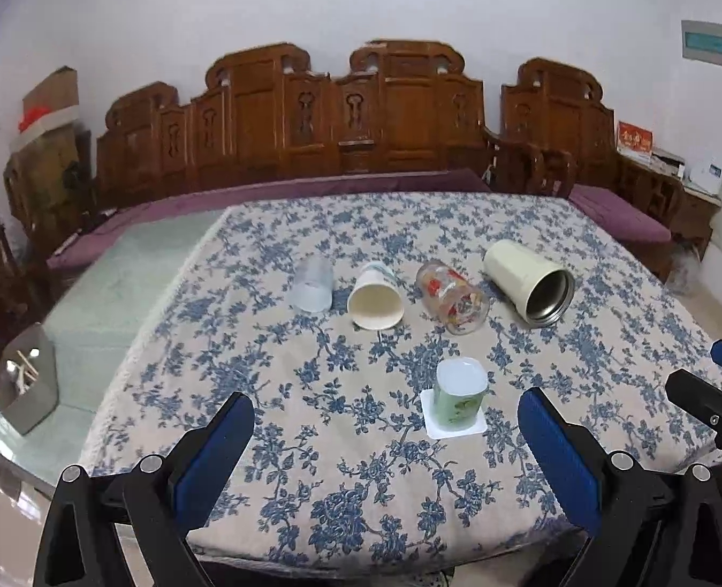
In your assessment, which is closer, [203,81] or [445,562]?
[445,562]

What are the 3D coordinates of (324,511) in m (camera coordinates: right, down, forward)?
(-0.036, 0.188, 0.240)

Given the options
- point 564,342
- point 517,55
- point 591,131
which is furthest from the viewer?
point 591,131

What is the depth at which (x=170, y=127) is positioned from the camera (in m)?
1.330

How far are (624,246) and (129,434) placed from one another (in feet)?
4.818

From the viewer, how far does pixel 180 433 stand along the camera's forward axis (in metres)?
0.304

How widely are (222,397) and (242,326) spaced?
126 mm

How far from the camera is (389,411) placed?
32.6 centimetres

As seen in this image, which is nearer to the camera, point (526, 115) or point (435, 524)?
point (435, 524)

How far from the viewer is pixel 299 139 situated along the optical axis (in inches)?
54.15

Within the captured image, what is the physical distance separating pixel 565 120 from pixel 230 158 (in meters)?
1.675

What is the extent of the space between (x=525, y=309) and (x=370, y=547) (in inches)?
12.90

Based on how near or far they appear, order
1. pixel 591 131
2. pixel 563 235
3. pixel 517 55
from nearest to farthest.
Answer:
pixel 563 235 < pixel 517 55 < pixel 591 131

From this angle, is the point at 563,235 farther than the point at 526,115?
No

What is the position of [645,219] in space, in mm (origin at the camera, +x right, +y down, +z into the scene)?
(1183, -322, 968)

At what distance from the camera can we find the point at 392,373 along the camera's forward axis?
1.208 feet

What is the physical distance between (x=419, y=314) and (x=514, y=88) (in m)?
1.439

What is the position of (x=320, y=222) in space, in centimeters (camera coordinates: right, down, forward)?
(-9.1, -15.8, 72.0)

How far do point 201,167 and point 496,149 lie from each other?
4.503 ft

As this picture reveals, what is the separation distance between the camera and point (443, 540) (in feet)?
0.684

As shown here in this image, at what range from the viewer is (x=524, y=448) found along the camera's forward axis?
27.0 centimetres

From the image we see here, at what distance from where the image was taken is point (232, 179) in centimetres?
144.0

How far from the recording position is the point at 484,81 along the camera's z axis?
49.86 inches
